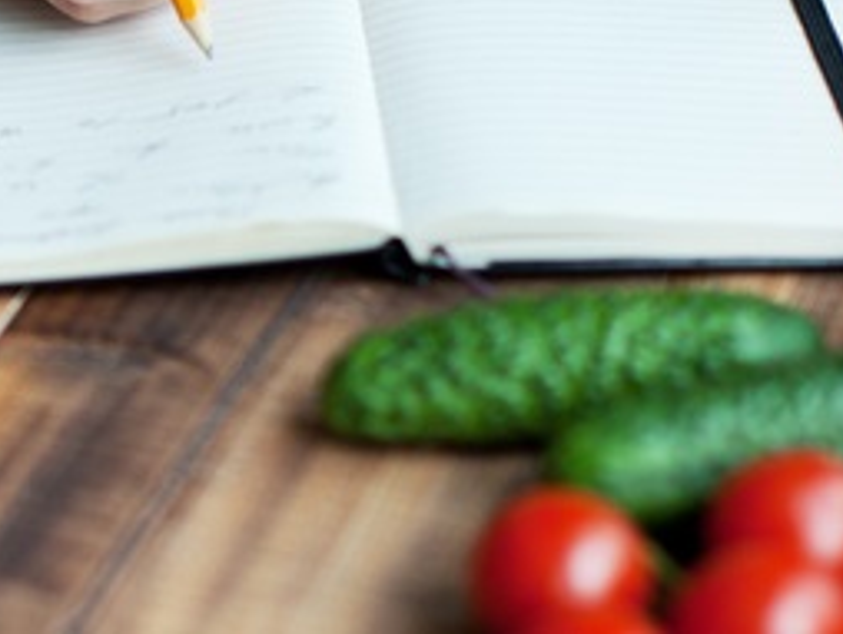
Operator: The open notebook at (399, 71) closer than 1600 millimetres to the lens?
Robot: Yep
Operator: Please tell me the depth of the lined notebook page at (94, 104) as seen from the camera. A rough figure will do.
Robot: Approx. 876 millimetres
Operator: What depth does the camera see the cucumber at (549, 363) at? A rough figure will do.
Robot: Approx. 766 millimetres
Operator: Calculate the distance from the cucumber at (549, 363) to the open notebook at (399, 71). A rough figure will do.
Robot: Approx. 133 millimetres
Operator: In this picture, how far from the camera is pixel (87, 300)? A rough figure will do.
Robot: Approx. 828 millimetres
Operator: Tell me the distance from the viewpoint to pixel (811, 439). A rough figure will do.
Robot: Approx. 737 millimetres
